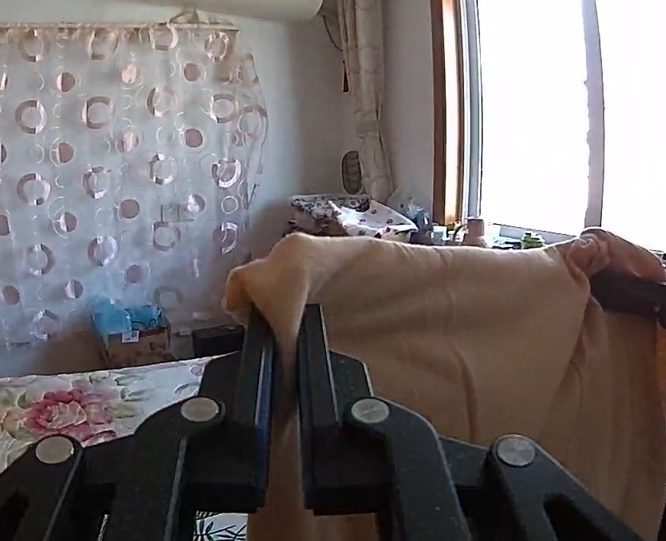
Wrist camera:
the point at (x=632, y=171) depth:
5.0 feet.
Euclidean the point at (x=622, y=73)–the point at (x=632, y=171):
1.2 feet.
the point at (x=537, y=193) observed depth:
6.3 feet.
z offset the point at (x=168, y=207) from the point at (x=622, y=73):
2.1 feet.
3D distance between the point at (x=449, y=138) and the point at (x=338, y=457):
7.2 feet.
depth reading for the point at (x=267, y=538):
0.4 feet.
